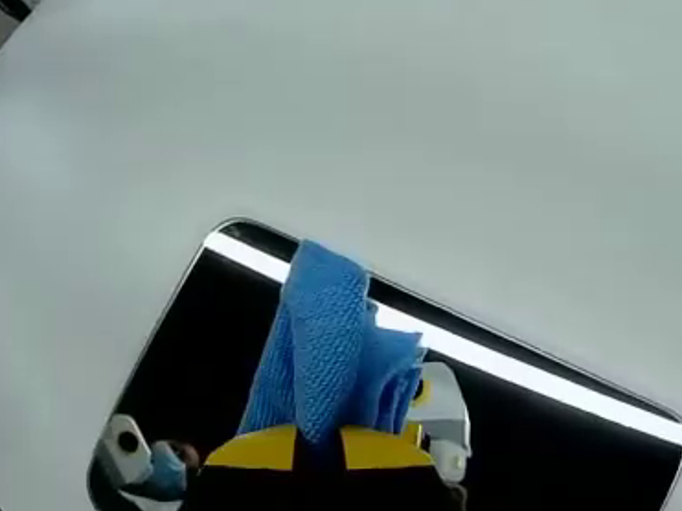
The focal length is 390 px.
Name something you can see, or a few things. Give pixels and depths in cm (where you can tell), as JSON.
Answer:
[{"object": "rectangular mirror", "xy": [568, 460]}, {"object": "large white table", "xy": [423, 65], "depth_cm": 18.9}, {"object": "blue cleaning cloth", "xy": [324, 339], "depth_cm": 10.2}]

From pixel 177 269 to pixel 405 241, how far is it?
103 mm

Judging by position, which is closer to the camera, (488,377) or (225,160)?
(488,377)

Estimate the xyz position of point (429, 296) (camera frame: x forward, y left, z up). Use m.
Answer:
(0.144, -0.034, -0.016)

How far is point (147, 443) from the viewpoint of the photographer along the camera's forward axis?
0.136 metres

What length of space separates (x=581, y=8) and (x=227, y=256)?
287mm

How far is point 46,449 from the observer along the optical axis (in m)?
0.144

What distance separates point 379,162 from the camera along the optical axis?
0.170 m

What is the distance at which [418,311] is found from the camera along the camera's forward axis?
140mm

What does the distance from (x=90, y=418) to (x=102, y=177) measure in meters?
0.141

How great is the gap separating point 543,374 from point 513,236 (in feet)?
0.185

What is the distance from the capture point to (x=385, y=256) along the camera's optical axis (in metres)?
0.154

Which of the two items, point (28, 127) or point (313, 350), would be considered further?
point (28, 127)

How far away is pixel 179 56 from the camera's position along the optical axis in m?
0.228

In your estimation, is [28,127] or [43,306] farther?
[28,127]

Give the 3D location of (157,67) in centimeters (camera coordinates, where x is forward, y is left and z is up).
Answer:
(22.9, 12.7, 13.5)

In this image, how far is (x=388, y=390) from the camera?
0.106 m

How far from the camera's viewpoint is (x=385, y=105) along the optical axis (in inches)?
7.16
